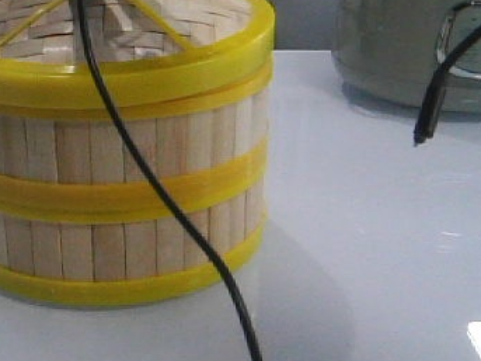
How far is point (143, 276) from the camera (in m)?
0.395
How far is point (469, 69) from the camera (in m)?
0.639
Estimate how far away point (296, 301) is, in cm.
41.3
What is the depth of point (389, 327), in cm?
38.8
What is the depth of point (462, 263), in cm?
44.9
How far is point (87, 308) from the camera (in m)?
0.400
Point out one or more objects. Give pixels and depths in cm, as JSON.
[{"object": "grey electric cooking pot", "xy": [405, 3], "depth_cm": 65.9}]
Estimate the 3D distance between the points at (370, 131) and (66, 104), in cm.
42.5
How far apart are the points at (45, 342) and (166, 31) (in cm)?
18.3
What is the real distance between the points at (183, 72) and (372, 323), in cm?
17.9
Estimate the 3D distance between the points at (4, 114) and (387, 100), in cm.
46.7
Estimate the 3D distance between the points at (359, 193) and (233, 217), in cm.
17.3
